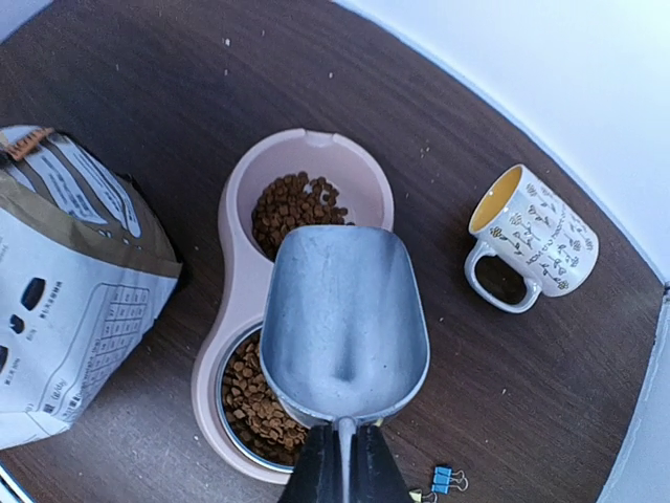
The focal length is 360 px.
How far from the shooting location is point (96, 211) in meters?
0.151

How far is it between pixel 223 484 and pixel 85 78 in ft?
1.547

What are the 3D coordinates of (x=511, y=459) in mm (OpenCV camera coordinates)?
(181, 222, 300)

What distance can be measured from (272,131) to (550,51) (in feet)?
1.156

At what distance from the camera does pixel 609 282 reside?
1.296ft

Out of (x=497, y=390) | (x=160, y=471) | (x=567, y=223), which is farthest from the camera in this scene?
(x=497, y=390)

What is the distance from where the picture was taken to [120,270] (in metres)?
0.157

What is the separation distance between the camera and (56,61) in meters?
0.323

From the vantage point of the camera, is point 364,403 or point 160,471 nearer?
point 364,403

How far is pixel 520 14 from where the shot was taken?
1.069 feet

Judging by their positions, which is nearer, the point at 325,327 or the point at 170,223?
the point at 325,327

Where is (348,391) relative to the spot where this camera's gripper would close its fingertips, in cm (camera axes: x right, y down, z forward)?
(0.1, -1.1, 1.1)

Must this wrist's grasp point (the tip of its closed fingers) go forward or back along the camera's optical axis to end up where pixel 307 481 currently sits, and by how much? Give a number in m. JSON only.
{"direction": "back", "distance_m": 0.029}

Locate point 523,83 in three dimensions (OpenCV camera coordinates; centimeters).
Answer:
(24.7, -22.3, 39.9)

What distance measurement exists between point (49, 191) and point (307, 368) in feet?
0.469

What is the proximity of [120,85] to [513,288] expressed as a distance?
0.504 meters

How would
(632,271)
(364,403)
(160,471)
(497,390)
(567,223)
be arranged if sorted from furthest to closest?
(632,271)
(497,390)
(567,223)
(160,471)
(364,403)

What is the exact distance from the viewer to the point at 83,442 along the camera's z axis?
228 mm

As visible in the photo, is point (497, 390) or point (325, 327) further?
point (497, 390)

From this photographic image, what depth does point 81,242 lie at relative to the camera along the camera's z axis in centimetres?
12.1

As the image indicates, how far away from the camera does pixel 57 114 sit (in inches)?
11.99

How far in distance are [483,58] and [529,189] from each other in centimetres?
24.0

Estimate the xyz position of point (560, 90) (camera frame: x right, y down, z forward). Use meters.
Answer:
(0.288, -0.207, 0.371)

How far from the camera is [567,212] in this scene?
29.2cm

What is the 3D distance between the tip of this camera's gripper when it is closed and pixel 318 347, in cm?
3.0

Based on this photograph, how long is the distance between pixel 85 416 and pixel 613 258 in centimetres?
66.2

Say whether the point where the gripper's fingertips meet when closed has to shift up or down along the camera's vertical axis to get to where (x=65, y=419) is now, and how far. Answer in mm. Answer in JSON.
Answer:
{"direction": "down", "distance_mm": 41}
